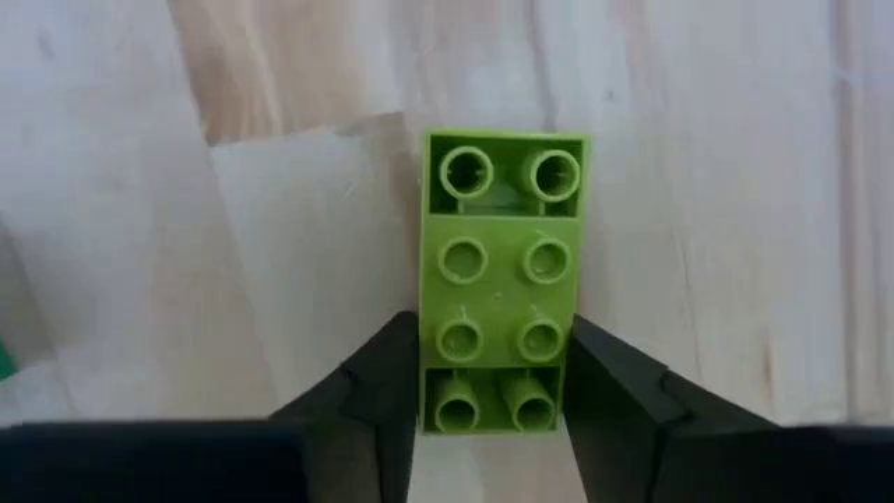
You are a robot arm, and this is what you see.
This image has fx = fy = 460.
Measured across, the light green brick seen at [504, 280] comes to 3 centimetres.
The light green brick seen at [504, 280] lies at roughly 9 centimetres from the camera.
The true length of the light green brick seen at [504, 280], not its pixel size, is 6 centimetres.
